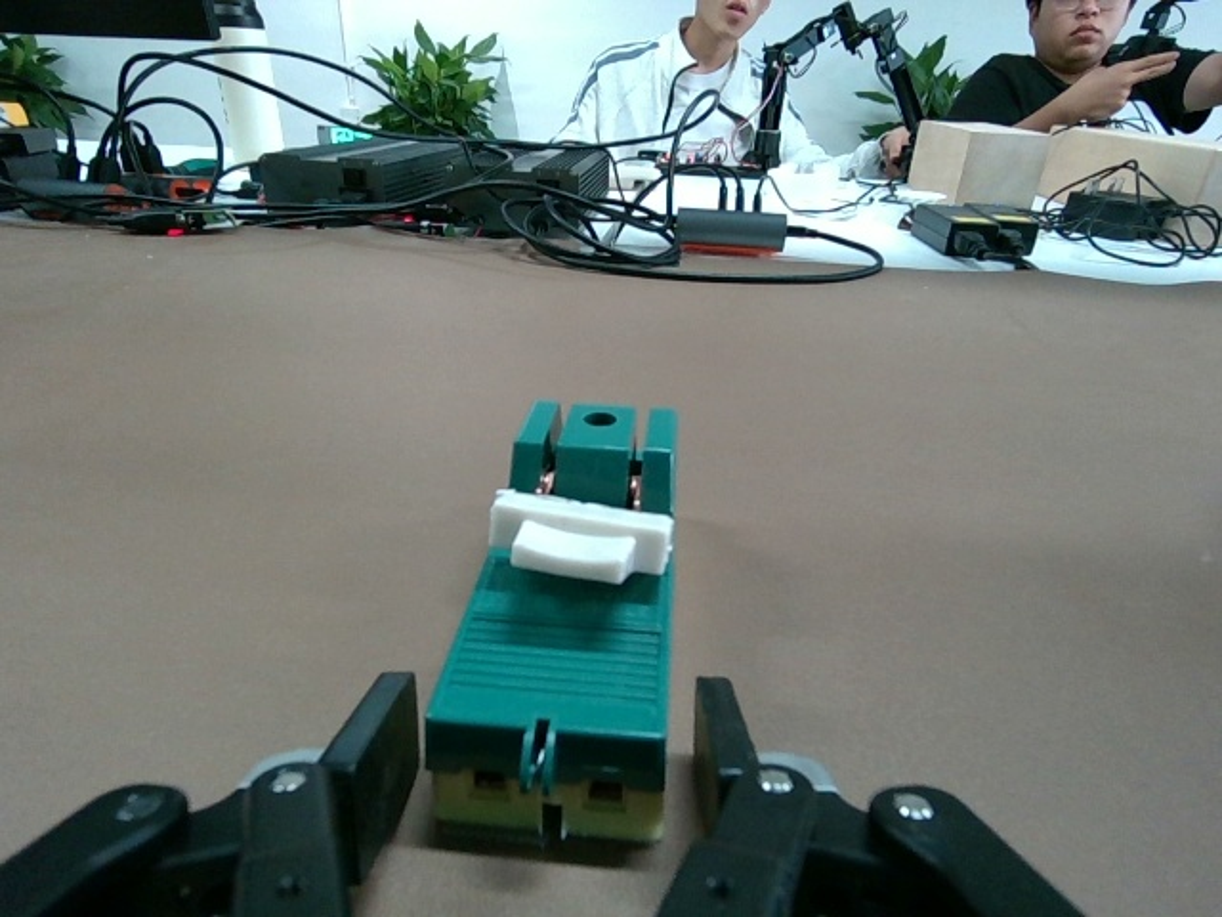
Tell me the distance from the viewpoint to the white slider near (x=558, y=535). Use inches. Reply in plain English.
The camera sees the white slider near (x=558, y=535) at a depth of 5.8 inches.
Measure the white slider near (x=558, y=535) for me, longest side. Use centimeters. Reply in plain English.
The true length of the white slider near (x=558, y=535), not its pixel size, is 3.8 centimeters.
